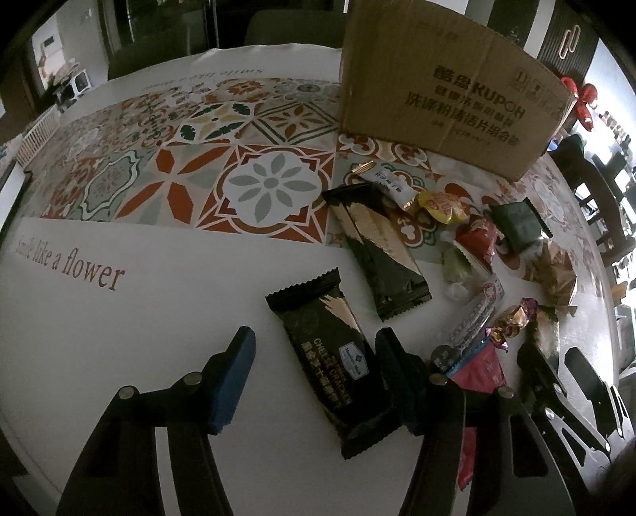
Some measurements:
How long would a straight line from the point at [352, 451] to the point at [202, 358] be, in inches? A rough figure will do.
~4 in
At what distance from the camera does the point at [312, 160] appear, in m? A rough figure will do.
0.18 m.
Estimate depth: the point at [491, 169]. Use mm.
It's about 204 mm away.
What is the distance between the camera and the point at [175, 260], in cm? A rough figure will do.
Approximately 14 cm.
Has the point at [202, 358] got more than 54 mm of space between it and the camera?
yes
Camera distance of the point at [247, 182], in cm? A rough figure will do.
17 cm or so.
